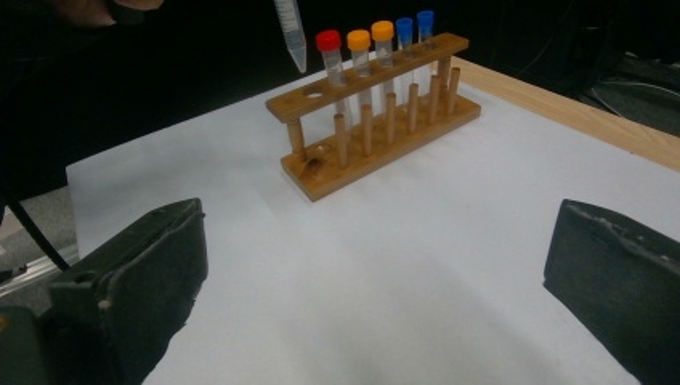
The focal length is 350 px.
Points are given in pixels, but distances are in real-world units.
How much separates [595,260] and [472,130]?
362 millimetres

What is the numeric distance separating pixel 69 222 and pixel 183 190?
1.217m

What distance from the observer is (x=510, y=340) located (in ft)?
0.758

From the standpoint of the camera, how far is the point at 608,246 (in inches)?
2.66

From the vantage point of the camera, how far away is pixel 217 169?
0.397 m

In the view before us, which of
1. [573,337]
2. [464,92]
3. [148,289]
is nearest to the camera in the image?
[148,289]

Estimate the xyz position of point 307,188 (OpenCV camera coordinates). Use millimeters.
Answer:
(-31, -3, 340)

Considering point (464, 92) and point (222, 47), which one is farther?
point (222, 47)

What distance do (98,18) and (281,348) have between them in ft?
0.918

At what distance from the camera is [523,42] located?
4.499 feet

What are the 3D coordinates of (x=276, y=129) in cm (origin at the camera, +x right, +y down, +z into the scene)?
(-8.0, -8.1, 44.8)

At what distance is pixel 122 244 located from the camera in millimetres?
67

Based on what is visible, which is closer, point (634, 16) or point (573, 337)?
point (573, 337)

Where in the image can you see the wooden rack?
[377, 121]

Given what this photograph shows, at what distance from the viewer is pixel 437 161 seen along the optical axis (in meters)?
0.373

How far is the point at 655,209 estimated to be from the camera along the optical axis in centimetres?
29.9

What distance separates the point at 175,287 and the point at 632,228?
0.307 ft

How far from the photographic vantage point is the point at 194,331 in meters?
0.256
